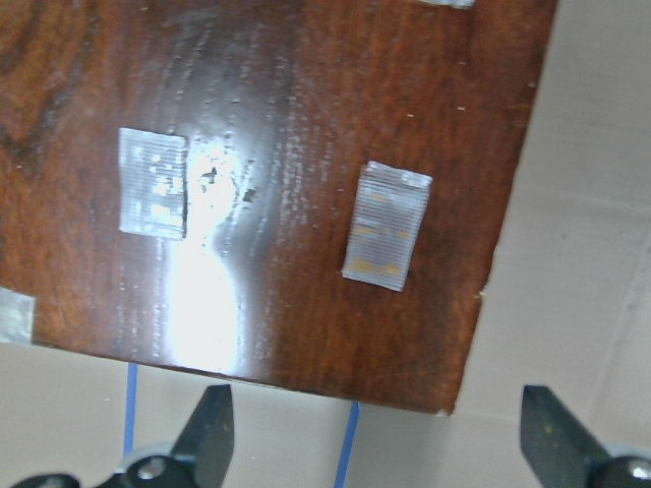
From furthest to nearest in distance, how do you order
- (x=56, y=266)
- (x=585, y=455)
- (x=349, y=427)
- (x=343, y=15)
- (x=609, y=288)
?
(x=349, y=427) > (x=609, y=288) > (x=56, y=266) > (x=343, y=15) > (x=585, y=455)

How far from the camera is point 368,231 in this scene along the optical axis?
0.243 metres

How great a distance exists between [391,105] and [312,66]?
0.041m

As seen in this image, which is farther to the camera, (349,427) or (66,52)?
(349,427)

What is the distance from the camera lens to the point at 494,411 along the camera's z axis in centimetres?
49.7

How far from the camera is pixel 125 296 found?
25.6 cm

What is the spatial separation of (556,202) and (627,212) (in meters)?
0.064

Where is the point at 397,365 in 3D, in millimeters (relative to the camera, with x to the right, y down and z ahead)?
(35, 68, 262)

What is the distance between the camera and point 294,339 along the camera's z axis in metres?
0.261

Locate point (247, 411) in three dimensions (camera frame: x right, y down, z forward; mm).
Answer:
(-92, 181, 510)

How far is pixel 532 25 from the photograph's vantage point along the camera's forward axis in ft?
0.714

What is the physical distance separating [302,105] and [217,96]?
0.041 m

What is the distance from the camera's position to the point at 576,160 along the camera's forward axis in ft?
1.394

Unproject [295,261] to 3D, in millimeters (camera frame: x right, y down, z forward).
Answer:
(-20, 10, 250)

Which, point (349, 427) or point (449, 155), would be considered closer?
point (449, 155)

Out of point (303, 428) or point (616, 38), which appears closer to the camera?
point (616, 38)

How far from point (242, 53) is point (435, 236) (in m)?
0.130

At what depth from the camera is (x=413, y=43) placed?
0.221m

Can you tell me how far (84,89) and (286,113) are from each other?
0.098 m

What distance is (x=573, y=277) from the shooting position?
0.452m

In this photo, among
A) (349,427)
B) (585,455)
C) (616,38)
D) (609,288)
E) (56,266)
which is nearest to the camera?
(585,455)

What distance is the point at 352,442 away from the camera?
0.512m

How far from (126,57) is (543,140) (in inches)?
13.62
